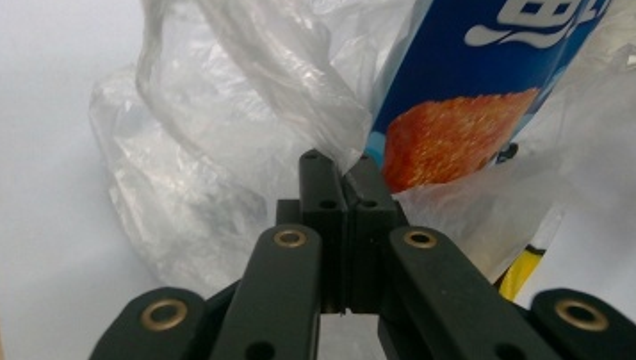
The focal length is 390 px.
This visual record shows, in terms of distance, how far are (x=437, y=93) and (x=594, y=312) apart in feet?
0.33

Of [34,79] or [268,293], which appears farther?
[34,79]

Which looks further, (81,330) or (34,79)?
(34,79)

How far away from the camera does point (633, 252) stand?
0.27 metres

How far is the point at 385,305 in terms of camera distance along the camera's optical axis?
0.262ft

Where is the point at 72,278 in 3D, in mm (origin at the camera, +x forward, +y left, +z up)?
(179, 118, -47)

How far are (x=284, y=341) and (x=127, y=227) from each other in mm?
170

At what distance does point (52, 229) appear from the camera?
0.19m

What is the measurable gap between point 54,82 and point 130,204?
0.386 ft

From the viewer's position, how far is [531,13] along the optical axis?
128mm

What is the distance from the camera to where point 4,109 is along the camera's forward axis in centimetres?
22.6

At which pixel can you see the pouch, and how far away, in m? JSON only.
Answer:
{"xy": [483, 66], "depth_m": 0.141}

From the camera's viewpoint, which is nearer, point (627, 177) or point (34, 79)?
point (34, 79)

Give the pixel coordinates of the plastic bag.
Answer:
(223, 125)

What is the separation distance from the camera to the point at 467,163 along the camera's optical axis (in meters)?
0.19

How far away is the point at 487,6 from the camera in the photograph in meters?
0.12

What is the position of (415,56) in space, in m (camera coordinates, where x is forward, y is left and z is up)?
(0.135, -0.034, 0.042)

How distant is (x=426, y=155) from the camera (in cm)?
17.3
